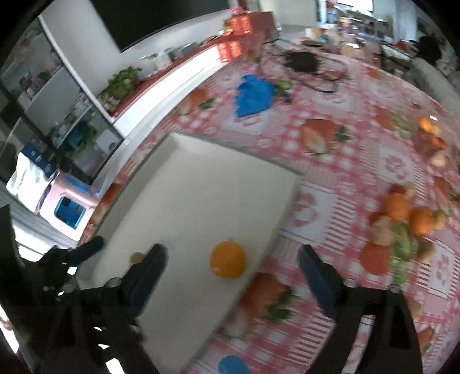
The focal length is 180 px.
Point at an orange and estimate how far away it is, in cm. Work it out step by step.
Pixel: (227, 261)
Edges: (211, 254), (246, 264)
Size in the image = sqrt((246 - 211)^2 + (264 - 254)^2) = 36 px
True size ≈ 3.2 cm
Distance = focal length * true size / size in the image = 180 * 3.2 / 36 = 16.0 cm
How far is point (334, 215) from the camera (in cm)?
17.1
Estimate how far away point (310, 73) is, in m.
0.315
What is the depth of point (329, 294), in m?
0.064
